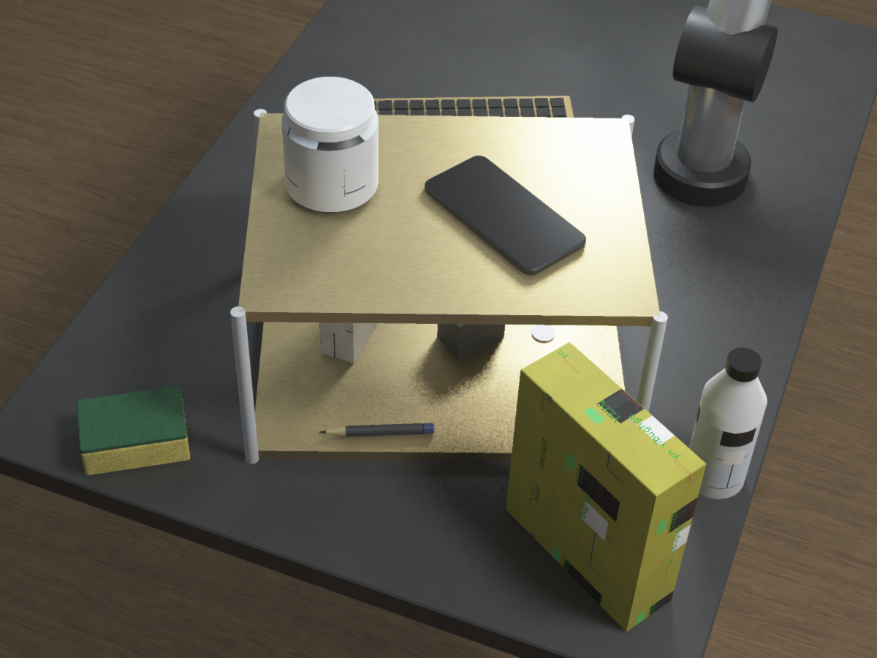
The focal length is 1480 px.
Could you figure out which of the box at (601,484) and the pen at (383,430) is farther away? The pen
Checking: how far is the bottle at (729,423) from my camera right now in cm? Roughly 133 cm
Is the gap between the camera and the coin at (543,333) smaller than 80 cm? No
